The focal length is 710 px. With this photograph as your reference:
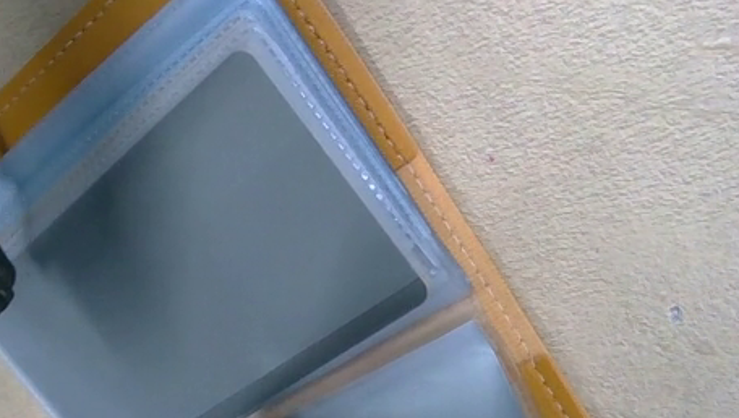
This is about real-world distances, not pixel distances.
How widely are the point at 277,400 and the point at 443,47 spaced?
75 millimetres

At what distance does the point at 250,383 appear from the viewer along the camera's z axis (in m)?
0.141

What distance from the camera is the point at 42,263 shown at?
0.143 meters

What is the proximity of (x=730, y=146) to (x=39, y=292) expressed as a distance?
5.27 inches

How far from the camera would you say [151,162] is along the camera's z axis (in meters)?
0.134

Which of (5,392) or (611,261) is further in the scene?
(5,392)

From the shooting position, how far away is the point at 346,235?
131 mm

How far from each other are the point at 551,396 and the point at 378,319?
0.036 m

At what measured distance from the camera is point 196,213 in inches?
5.31

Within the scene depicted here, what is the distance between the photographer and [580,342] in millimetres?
133

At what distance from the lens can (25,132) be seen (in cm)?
14.4

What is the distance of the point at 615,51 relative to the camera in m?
0.122

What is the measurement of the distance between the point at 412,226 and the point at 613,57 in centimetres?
4.2

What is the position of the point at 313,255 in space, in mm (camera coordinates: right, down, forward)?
(-11, 9, 133)

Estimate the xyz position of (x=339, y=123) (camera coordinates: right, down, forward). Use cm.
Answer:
(-0.6, -1.5, 12.9)

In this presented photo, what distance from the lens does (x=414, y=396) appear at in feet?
0.452

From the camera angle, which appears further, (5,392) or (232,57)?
(5,392)

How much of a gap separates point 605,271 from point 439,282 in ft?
0.095

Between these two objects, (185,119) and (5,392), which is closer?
(185,119)

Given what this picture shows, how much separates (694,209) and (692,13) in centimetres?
3.1

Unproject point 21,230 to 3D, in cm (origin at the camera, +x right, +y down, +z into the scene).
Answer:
(-7.4, 0.4, 14.3)
